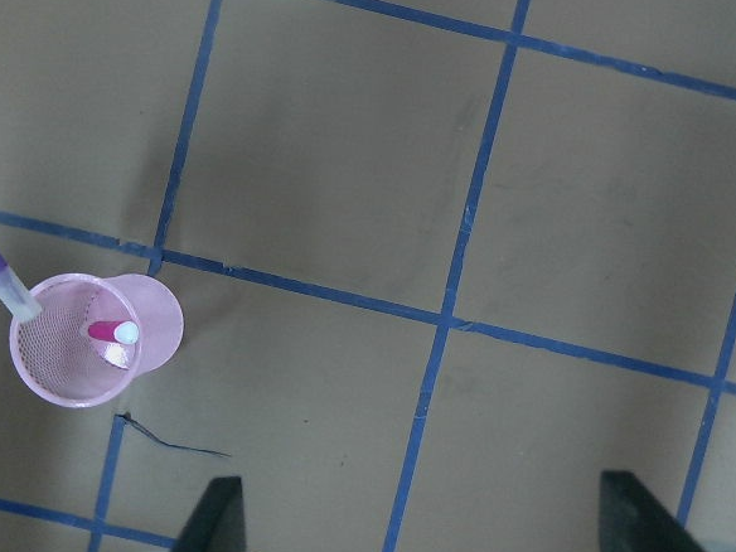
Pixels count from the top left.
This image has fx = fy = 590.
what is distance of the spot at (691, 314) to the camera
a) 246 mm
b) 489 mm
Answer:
b
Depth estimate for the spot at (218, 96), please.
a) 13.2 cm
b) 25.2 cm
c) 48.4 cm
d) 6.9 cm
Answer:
c
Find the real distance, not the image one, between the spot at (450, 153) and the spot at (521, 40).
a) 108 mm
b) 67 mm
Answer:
a
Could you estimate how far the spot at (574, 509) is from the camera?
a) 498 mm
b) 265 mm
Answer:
a
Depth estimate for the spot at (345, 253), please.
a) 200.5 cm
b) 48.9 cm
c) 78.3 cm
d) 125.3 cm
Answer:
b
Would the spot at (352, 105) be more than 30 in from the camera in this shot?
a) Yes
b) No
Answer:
b
